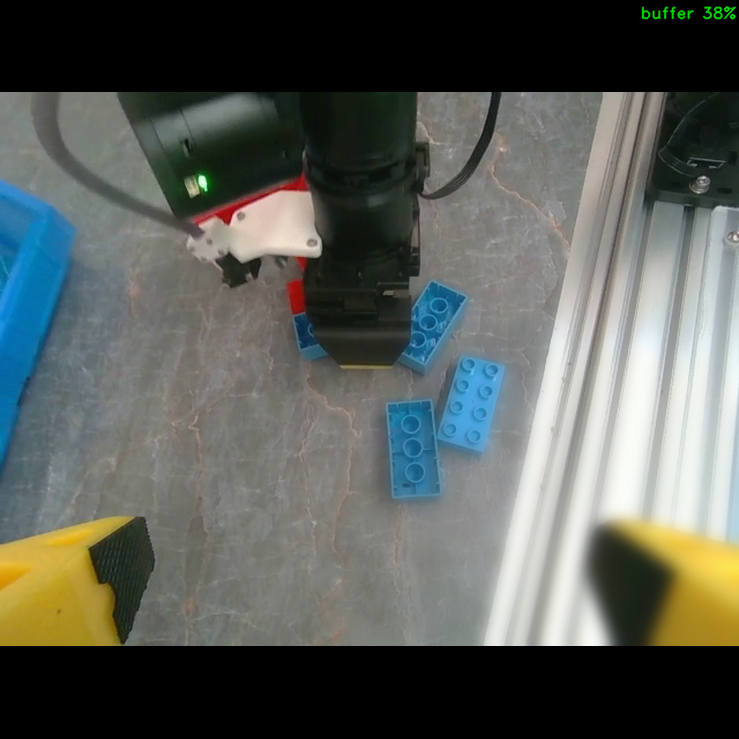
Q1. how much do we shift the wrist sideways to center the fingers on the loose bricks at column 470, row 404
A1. Right 68 millimetres.

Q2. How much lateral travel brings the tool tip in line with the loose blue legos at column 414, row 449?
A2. Right 30 millimetres.

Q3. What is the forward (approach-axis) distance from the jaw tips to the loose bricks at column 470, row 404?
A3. 198 millimetres.

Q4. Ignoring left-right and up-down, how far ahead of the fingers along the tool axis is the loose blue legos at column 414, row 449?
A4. 183 millimetres.

